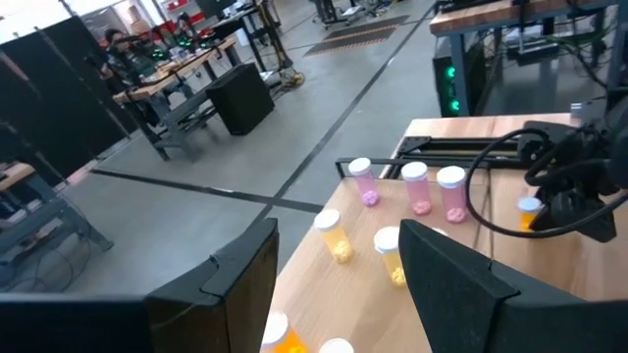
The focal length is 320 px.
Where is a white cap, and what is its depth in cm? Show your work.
Location: (449, 176)
Edge pixels: (437, 176), (464, 176)
Size in the image = 464 − 437 = 27 px
Physical size ≈ 2.5 cm
Distance from the camera = focal length × physical size / size in the image = 320 × 2.5 / 27 = 29.6 cm
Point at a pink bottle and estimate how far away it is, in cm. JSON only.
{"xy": [415, 170], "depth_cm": 34.1}
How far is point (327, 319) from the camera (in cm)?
30.5
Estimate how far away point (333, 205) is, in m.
0.436
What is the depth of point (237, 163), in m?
2.820
